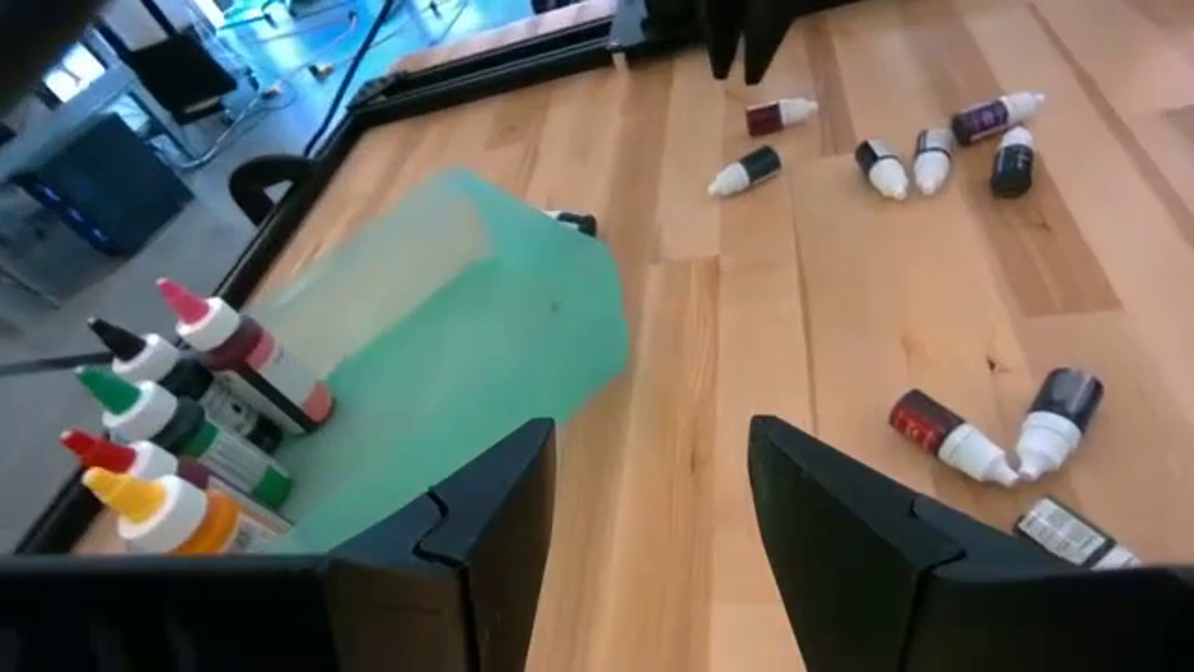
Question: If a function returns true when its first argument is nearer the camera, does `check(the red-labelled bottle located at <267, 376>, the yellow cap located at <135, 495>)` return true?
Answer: No

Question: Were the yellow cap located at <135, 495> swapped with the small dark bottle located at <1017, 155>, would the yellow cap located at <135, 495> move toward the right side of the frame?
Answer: Yes

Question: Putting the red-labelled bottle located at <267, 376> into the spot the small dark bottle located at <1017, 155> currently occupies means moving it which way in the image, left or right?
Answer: Right

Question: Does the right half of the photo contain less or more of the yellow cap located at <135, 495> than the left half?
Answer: Less

